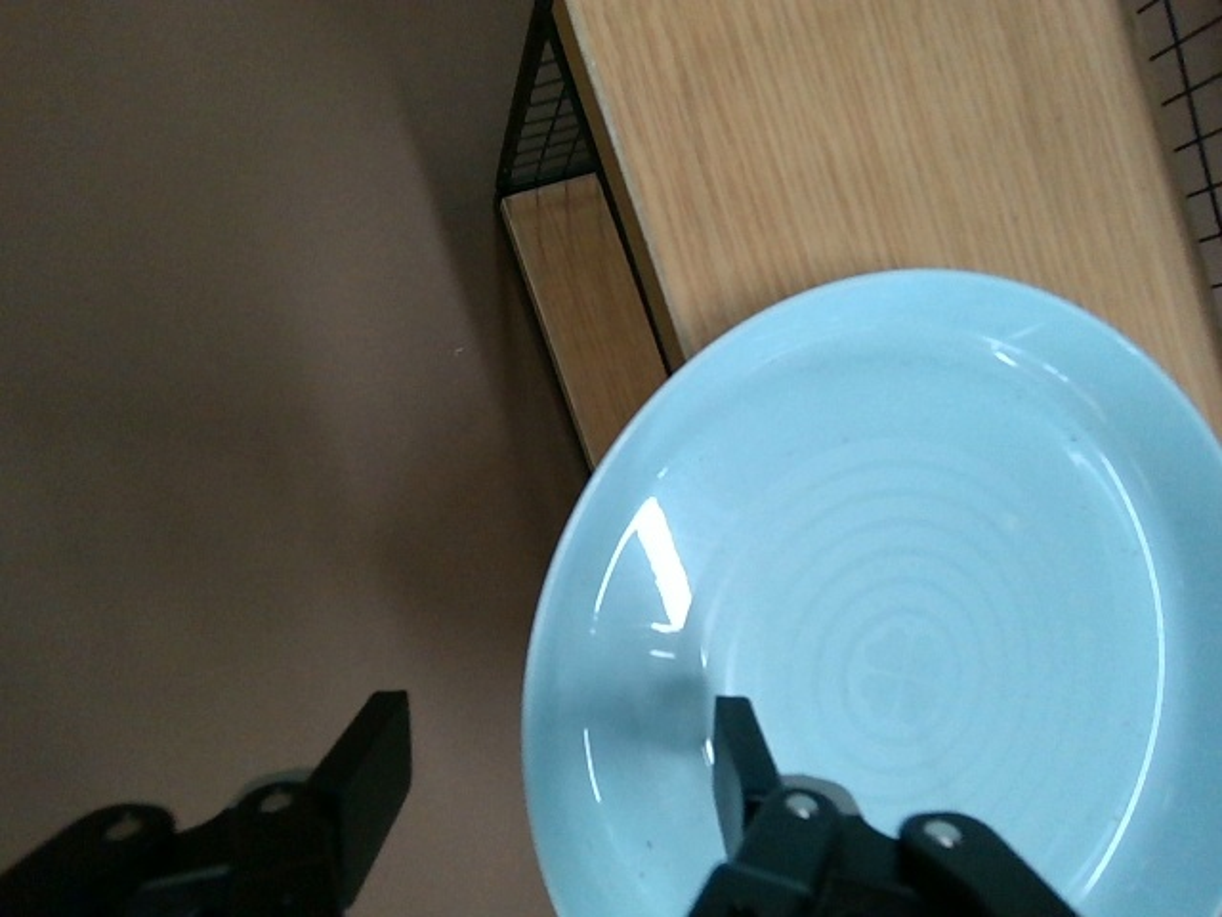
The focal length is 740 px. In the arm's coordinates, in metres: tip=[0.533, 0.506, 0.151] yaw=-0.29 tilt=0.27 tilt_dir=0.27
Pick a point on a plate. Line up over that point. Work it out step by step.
Plate: at (898, 574)
Going straight down, the gripper lands at: (567, 730)
Error right in the image ≈ 0.079 m
Error up in the image ≈ 0.032 m
Image right, in the arm's axes = (cos(yaw), sin(yaw)) = (cos(-0.29), sin(-0.29)) = (0.958, -0.286)
Image up, in the arm's axes = (-sin(yaw), cos(yaw)) = (0.286, 0.958)
Move = error right × image right + error up × image up = 0.079 × (0.958, -0.286) + 0.032 × (0.286, 0.958) = (0.085, 0.008) m
Goal = tip + move = (0.533, 0.506) + (0.085, 0.008) = (0.618, 0.514) m
Length of the move = √(0.085² + 0.008²) = 0.085 m
Lined up to begin with (within 0.02 m)? 0.085 ≥ 0.02, so no
